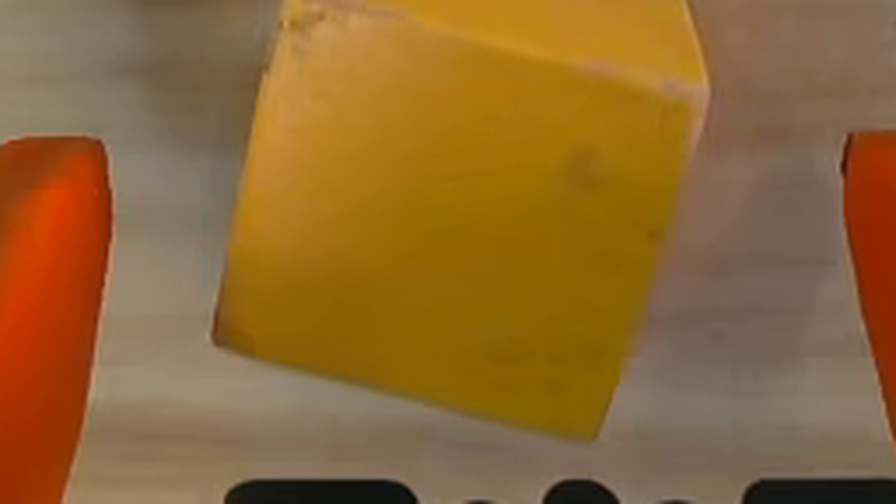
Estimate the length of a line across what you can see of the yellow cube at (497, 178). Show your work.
True size ≈ 3.9 cm
Edges: (255, 115), (668, 223)
Size in pixels = sqrt((668 - 255)^2 + (223 - 115)^2) = 427 px
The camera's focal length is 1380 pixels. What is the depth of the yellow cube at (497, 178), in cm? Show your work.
Depth = focal length * true size / size in pixels = 1380 * 3.9 / 427 = 12.6 cm
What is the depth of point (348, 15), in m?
0.124
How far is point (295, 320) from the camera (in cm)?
13.4
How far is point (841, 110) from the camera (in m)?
0.162
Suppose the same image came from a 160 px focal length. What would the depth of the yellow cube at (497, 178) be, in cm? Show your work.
Depth = focal length * true size / size in pixels = 160 * 3.9 / 427 = 1.5 cm
